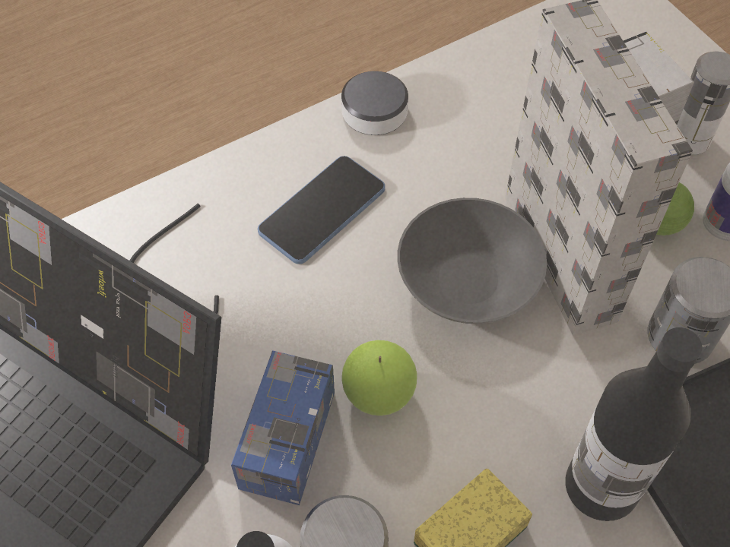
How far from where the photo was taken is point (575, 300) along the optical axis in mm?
1072

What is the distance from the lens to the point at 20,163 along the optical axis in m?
2.081

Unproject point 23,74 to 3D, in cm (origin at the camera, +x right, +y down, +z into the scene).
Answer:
(-76.1, -44.6, 221.8)

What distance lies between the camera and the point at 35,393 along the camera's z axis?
1.055 meters

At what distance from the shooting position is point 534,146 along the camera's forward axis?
1.071 metres

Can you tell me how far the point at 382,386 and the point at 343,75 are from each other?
4.390 feet

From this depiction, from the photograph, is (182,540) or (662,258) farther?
(662,258)

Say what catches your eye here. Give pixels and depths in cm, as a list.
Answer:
- phone [321,210]: 119.0 cm

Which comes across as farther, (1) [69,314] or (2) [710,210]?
(2) [710,210]

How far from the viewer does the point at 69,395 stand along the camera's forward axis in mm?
1055

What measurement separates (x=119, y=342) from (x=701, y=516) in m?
0.603

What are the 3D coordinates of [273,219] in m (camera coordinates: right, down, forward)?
(-0.109, -0.064, 1.182)

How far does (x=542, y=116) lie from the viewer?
102.6 centimetres

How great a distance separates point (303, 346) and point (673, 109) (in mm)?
495

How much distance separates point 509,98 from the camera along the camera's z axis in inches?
51.08

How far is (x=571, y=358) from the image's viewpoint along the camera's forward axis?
1092 millimetres

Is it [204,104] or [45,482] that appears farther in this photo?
[204,104]

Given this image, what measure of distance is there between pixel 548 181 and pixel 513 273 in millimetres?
130
